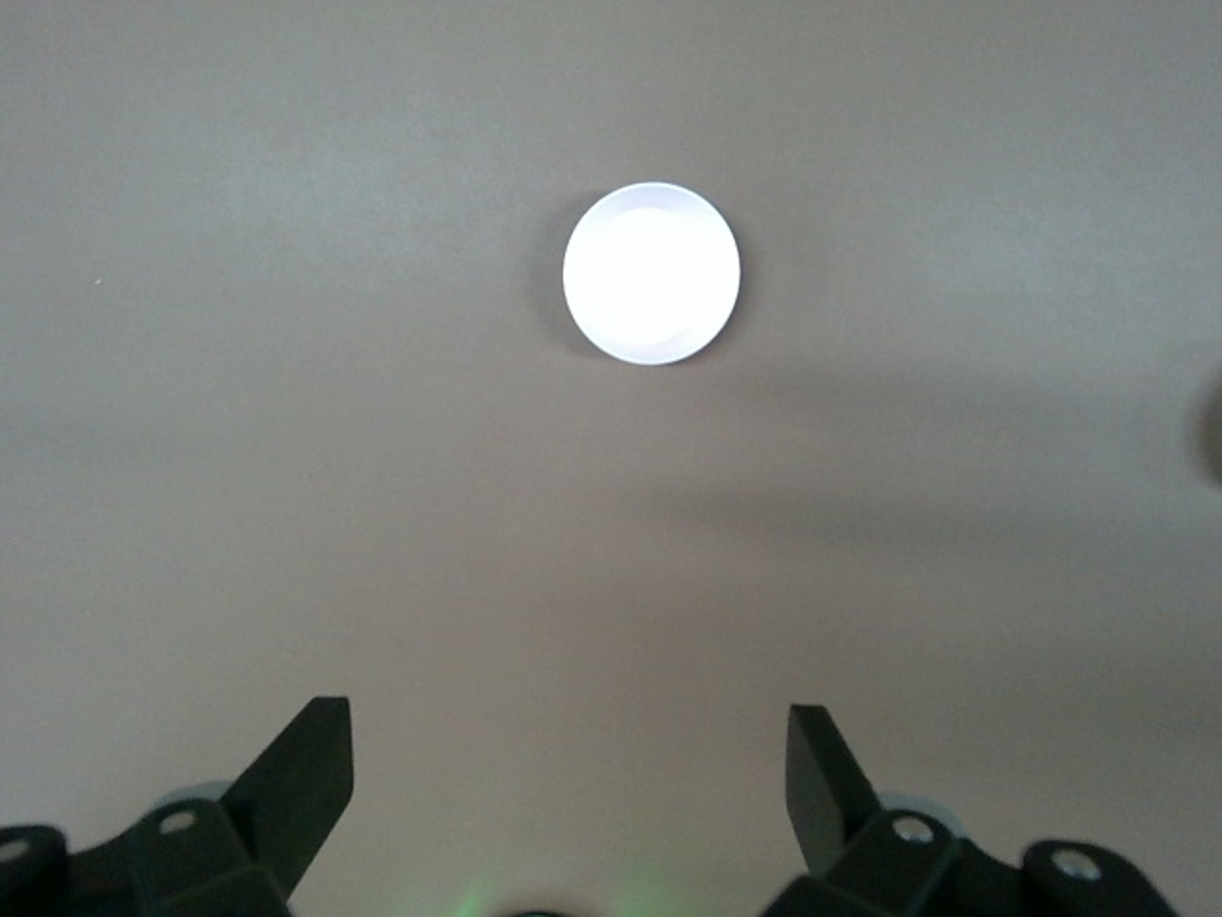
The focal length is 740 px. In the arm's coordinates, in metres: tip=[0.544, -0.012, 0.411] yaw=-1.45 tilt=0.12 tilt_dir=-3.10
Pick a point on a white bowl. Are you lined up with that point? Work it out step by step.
White bowl: at (650, 274)
Spot straight below the gripper: (607, 439)
Error right in the picture ≈ 0.034 m
Error up in the picture ≈ 0.121 m
Picture right, in the arm's axes = (cos(yaw), sin(yaw)) = (cos(-1.45), sin(-1.45)) = (0.121, -0.993)
Picture up, in the arm's axes = (-sin(yaw), cos(yaw)) = (0.993, 0.121)
Move = error right × picture right + error up × picture up = 0.034 × (0.121, -0.993) + 0.121 × (0.993, 0.121) = (0.124, -0.019) m
Goal = tip + move = (0.544, -0.012) + (0.124, -0.019) = (0.668, -0.031) m
Length of the move = √(0.124² + (-0.019)²) = 0.125 m
Lined up (within 0.02 m)? 0.125 ≥ 0.02, so no
